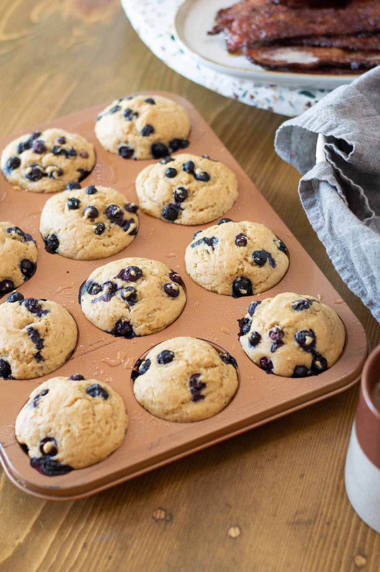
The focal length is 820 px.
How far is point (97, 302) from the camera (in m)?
0.588
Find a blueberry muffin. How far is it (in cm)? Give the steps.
Position in the image: (70, 424)
Endpoints: (20, 443), (123, 403)
Size in the image = √((123 − 20)² + (443 − 403)²) = 110 px
True size ≈ 6.9 cm
Distance = focal length × true size ÷ size in the image = 820 × 6.9 ÷ 110 = 51.4 cm
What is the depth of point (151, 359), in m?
0.554
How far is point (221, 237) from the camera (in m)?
0.615
